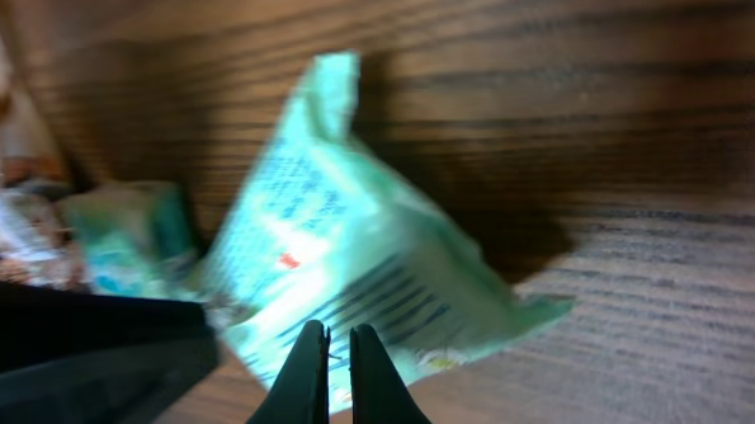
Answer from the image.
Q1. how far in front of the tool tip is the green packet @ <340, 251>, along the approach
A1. Roughly 0.4 in.

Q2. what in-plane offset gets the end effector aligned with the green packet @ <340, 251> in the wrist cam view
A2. 0.1 in to the left / 0.7 in up.

